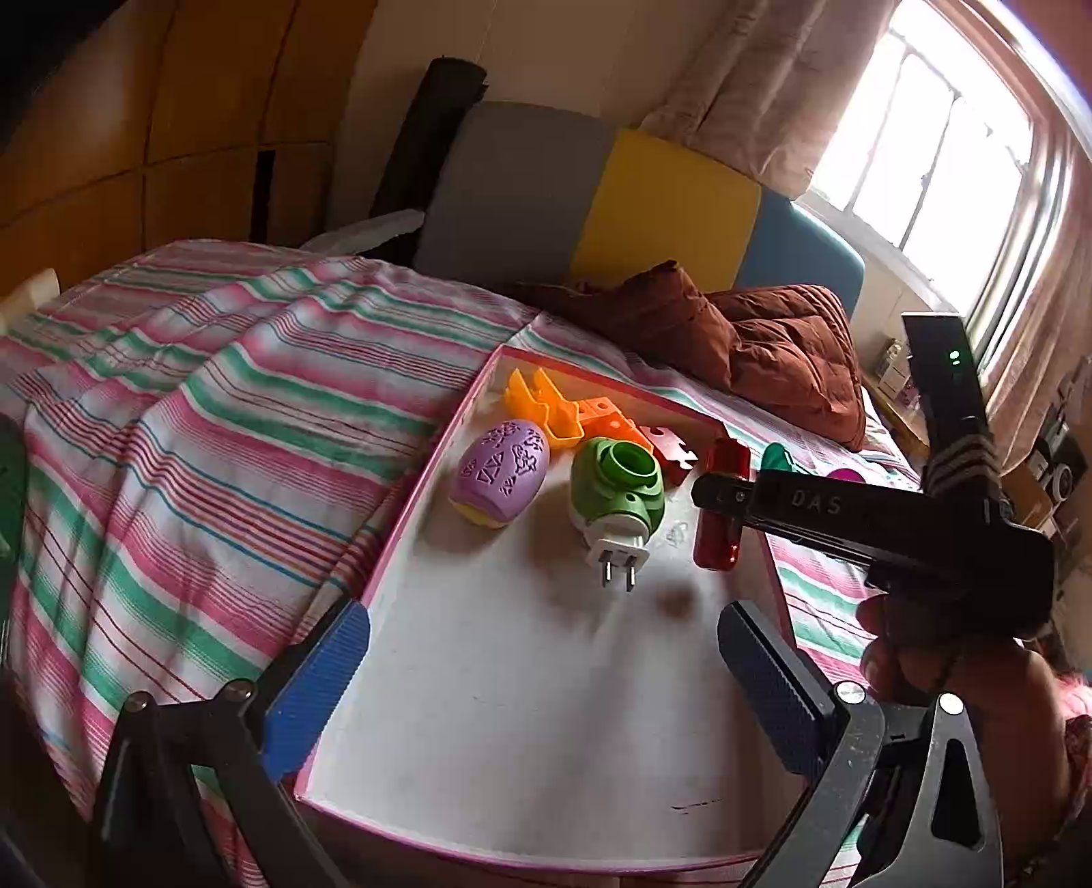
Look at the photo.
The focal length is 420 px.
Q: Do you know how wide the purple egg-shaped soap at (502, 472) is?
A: 4.3cm or so.
